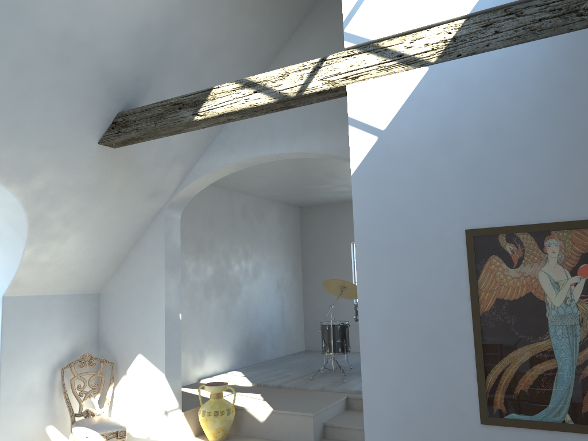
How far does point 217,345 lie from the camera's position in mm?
7883

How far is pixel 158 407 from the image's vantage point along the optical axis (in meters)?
5.43

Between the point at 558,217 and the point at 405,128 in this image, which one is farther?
the point at 405,128

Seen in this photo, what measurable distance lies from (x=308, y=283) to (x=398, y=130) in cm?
760

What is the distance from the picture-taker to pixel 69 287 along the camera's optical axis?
5.60 m

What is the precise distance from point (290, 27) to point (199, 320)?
176 inches

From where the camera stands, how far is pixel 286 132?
4.99 m

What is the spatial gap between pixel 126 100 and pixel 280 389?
4178 mm

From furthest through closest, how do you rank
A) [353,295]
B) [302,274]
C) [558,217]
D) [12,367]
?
[302,274]
[353,295]
[12,367]
[558,217]

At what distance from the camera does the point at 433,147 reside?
3.00 meters

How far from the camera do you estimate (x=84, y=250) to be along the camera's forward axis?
5309mm

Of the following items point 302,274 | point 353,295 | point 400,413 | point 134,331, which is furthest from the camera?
point 302,274

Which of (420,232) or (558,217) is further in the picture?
(420,232)

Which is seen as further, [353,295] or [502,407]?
[353,295]

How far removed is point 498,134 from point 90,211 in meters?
3.80

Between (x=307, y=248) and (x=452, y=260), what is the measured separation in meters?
7.71

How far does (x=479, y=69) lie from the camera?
2.91 metres

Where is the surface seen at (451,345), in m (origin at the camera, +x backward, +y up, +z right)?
(-2.84, -0.70, 0.88)

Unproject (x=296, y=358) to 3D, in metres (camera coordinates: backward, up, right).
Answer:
(-9.28, -2.51, 0.04)

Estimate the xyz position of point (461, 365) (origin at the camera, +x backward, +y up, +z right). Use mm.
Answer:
(-2805, -799, 922)

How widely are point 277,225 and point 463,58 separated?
710cm

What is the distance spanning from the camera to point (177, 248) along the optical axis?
19.0 ft

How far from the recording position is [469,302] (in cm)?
281
